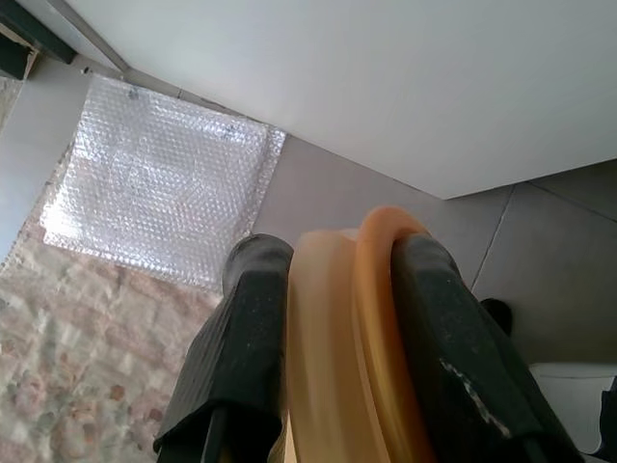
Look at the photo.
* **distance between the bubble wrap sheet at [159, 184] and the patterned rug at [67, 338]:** 29.2 cm
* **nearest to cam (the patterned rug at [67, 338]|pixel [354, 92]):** pixel [354, 92]
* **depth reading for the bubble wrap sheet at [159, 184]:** 61.9 cm
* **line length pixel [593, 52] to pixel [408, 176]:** 39.4 cm
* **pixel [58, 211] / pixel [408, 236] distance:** 68.0 cm
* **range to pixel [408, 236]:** 9.3 cm
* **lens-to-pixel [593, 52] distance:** 20.5 cm
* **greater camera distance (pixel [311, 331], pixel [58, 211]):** pixel [58, 211]
